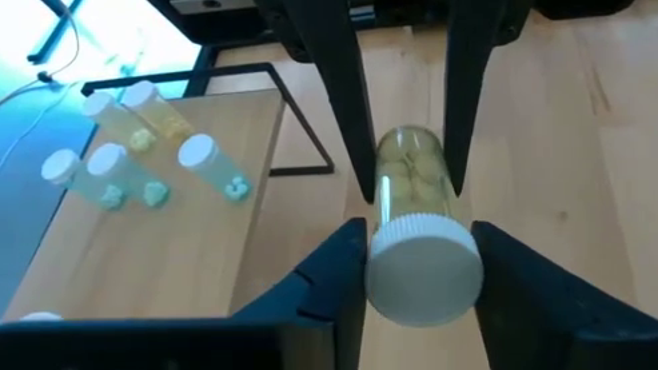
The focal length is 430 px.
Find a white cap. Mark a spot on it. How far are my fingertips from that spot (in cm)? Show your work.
Where the fingertips would meet: at (425, 243), depth ~ 11.0 cm
White cap: at (425, 265), depth ~ 9.3 cm
Ahead = object depth - fingertip depth = 9.3 - 11.0 = -1.7 cm
Right of the fingertips ~ -0.1 cm
Down from the fingertips ~ 0.2 cm
Distance = sqrt(ahead**2 + right**2 + down**2) = sqrt((-1.7)**2 + (-0.1)**2 + 0.2**2) = 1.7 cm
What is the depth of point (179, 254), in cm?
33.4
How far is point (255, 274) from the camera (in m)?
0.477
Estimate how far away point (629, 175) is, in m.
0.442
